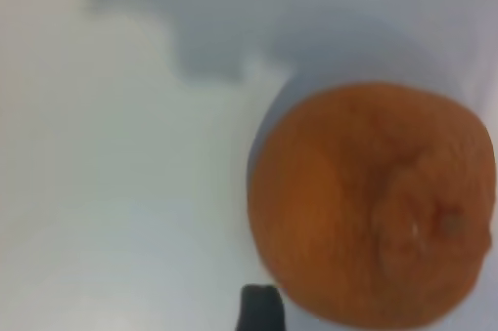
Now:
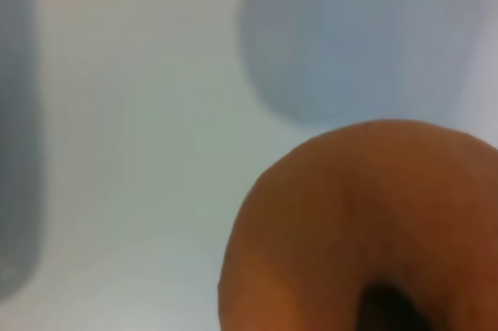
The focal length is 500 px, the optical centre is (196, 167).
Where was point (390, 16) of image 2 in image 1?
out of view
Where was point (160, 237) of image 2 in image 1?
[160, 192]
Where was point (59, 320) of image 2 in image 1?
[28, 298]
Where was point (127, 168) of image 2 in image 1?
[119, 102]
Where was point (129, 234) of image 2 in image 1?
[120, 188]
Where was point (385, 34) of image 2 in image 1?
out of view
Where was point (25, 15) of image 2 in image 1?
out of view
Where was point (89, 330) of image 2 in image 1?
[67, 310]
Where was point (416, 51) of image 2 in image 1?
out of view
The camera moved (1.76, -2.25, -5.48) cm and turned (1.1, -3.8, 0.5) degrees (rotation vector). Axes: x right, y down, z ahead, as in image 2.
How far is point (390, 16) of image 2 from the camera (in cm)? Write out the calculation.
Match in image 1: out of view, so can't triangulate
Depth ≈ 24.7 cm
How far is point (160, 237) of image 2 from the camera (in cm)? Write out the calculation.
Match in image 1: (160, 192)
Lens distortion: small
Without the rotation = (160, 192) rotated by (-1.1, 3.8, -0.5) degrees = (193, 202)
Disparity in y = 202 − 237 = -35 px
Pixels from centre = 202 − 167 = 35 px
Depth = (focal length × move down − pixels from centre × move ahead) ÷ disparity = (500 × (-2.25) − 35 × (-5.48)) ÷ (-35) = (-1125 − (-191.8)) ÷ (-35) = -933.2 ÷ (-35) = 26.7 cm
